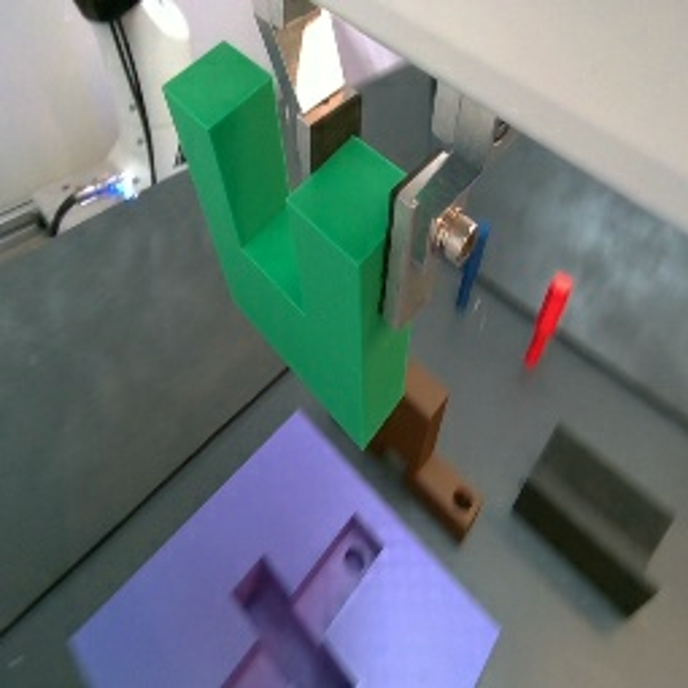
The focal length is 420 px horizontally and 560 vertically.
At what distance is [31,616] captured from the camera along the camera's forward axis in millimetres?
361

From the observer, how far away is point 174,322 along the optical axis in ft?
1.463

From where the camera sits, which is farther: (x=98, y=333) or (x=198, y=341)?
(x=198, y=341)

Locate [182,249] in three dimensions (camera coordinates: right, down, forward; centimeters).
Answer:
(-17.5, -7.7, 45.4)

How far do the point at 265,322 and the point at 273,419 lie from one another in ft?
0.969

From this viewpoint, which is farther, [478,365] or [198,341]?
[478,365]

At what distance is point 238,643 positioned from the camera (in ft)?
1.019

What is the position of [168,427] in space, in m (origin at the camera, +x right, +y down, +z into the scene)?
(-0.183, 0.066, 0.437)

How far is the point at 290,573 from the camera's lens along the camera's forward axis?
34.1cm

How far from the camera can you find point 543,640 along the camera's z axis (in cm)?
37.5

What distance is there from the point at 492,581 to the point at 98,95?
813 mm

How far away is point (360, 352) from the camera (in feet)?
0.479

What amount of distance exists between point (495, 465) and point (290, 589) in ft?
0.841

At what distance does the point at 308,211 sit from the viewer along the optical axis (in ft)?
0.418

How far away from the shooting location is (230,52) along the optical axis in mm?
166

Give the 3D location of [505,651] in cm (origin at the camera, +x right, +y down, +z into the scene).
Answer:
(14.2, 20.3, 36.9)

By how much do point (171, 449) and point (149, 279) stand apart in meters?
0.135

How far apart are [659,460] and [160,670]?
1.763 ft

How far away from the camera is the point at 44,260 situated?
1.247 feet

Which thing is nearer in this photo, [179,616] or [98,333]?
[179,616]

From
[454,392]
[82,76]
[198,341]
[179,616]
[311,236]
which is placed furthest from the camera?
[82,76]

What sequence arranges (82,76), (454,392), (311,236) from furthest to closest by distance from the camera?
(82,76), (454,392), (311,236)

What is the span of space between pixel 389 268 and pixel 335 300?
0.022m
